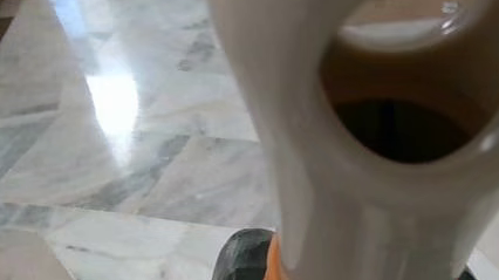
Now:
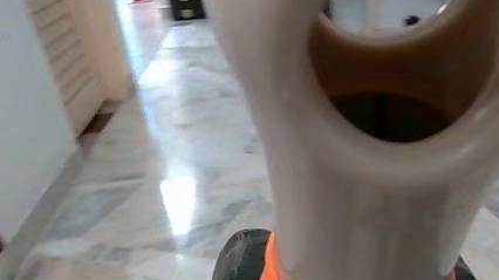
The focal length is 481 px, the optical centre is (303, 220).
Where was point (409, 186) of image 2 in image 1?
moved
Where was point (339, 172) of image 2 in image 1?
moved
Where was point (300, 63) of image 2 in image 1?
on the gripper
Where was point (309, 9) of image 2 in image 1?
on the gripper
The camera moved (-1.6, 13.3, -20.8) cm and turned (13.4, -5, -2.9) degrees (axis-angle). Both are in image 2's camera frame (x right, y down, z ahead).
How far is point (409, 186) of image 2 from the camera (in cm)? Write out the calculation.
In image 1: it moved, so can't triangulate
Depth: about 5.9 cm
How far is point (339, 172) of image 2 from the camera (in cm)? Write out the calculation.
In image 1: it moved, so can't triangulate
Depth: about 5.9 cm
